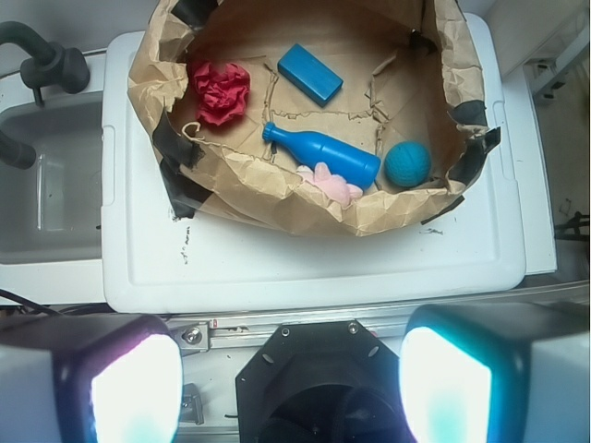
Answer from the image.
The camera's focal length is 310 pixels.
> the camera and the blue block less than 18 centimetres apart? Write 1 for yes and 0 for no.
0
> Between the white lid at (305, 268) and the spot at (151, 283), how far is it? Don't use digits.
fifteen centimetres
